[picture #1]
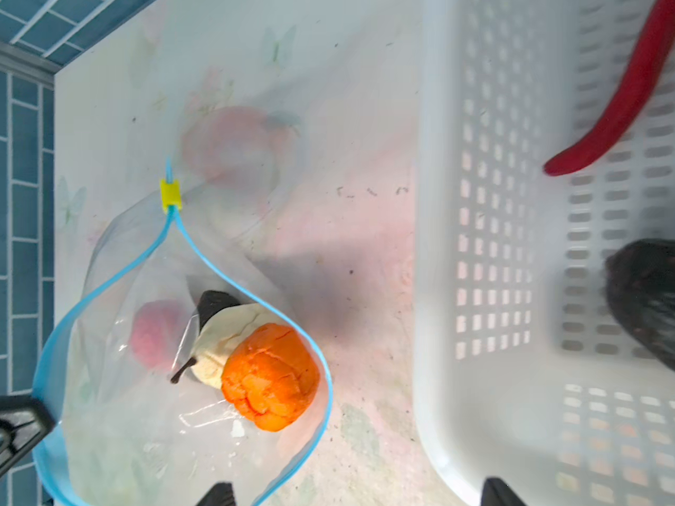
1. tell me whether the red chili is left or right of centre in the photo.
Right
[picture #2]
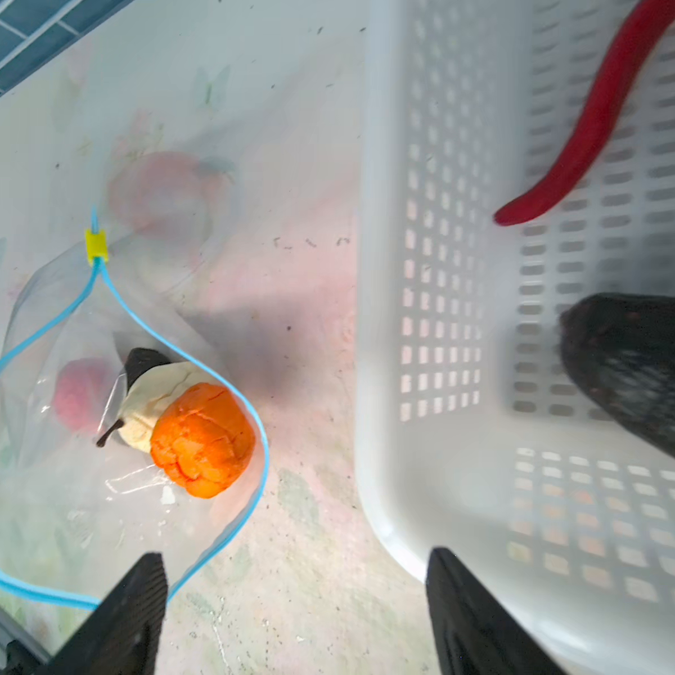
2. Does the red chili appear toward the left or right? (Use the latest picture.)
Right
